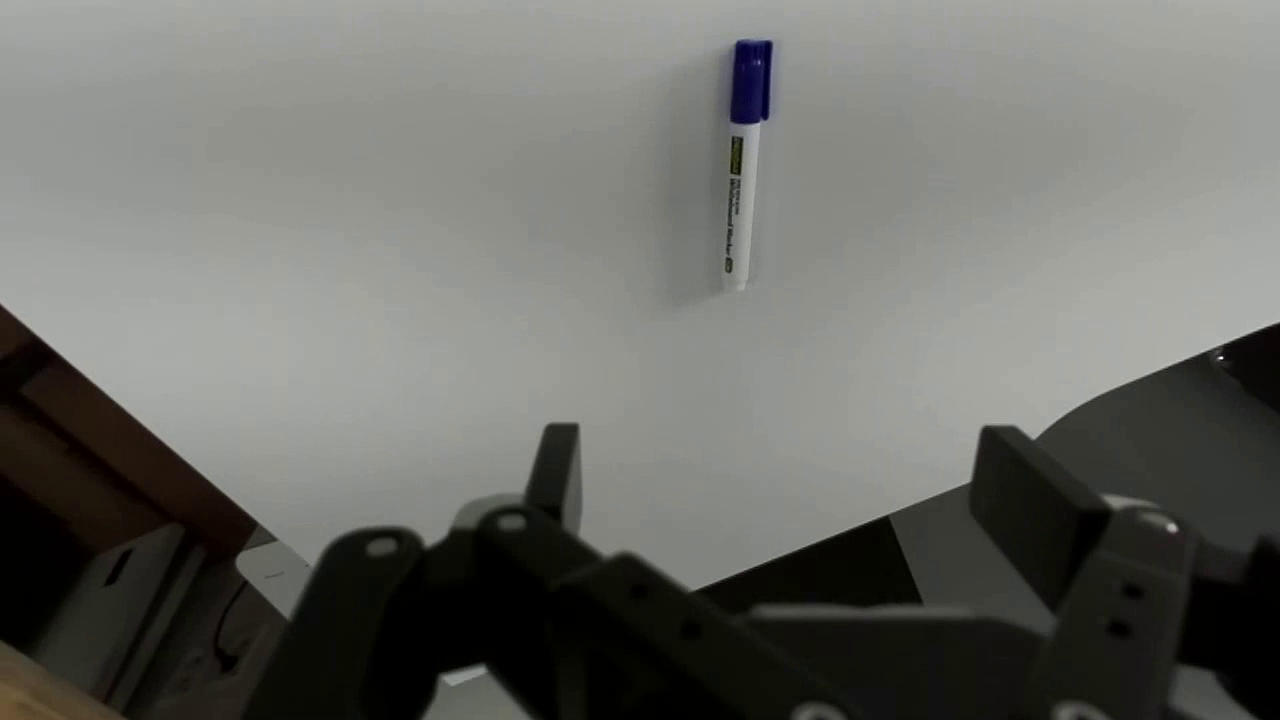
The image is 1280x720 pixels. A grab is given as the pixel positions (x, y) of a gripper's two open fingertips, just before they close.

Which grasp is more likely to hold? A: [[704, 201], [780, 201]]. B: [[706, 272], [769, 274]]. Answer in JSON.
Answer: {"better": "A", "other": "off_balance"}

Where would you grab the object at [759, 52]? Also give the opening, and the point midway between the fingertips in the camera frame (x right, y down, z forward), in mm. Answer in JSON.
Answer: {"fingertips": [[710, 173], [778, 173]], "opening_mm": 37, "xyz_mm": [54, -102, 394]}

